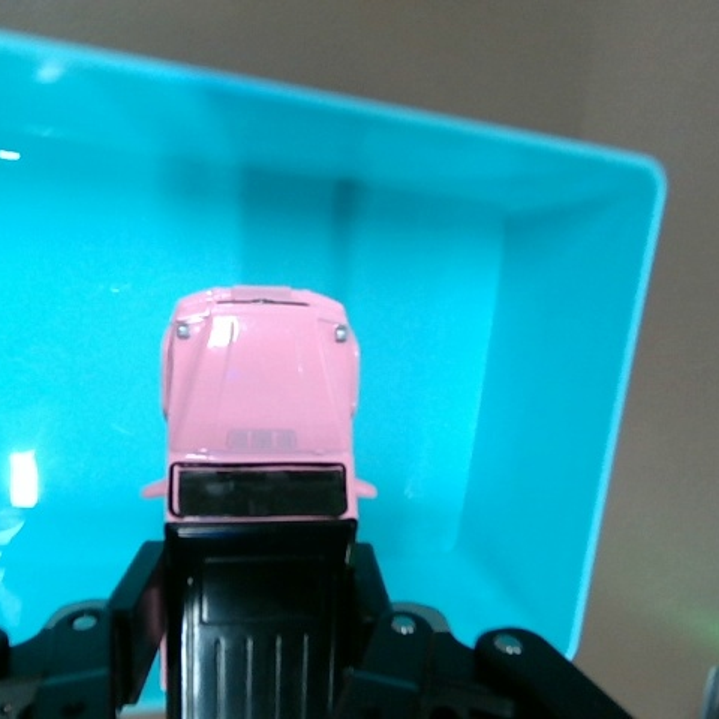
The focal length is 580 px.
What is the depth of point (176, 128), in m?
0.258
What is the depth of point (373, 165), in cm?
29.3
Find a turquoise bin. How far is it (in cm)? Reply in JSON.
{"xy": [27, 195], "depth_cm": 28.5}
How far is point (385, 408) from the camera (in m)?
0.350
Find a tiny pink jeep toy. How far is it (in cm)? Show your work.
Pixel: (259, 360)
Edges: (259, 286), (259, 520)
Size in pixels = 520 − 286 = 234 px
True size ≈ 6.4 cm
Depth = focal length × true size ÷ size in pixels = 580 × 6.4 ÷ 234 = 15.9 cm
